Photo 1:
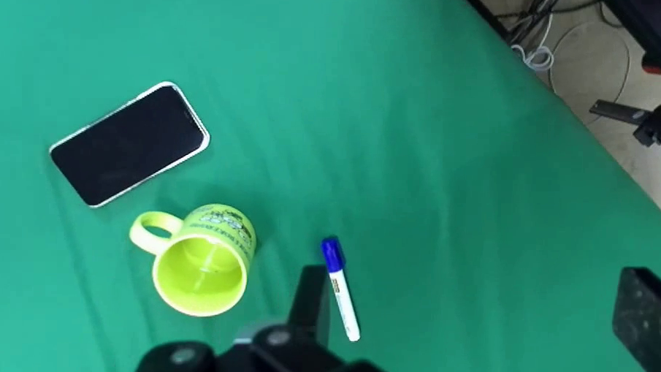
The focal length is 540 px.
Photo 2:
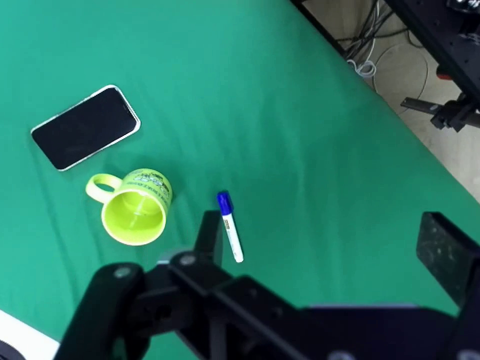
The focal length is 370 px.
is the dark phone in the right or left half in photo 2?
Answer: Left.
